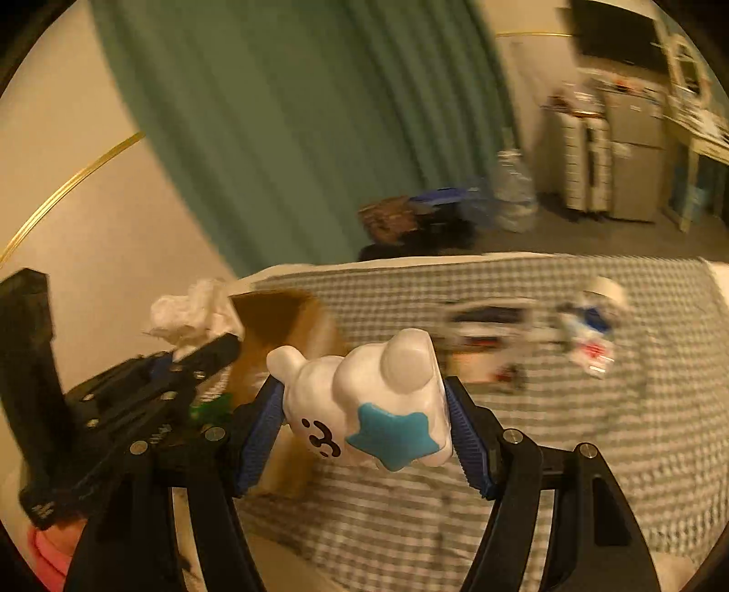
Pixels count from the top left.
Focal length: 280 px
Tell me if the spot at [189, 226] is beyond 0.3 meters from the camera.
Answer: yes
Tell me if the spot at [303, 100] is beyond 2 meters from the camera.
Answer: no
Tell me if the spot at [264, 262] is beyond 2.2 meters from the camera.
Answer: no
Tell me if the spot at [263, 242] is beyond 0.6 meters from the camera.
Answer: yes
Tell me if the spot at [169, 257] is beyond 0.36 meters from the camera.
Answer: yes
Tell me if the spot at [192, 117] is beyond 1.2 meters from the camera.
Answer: no
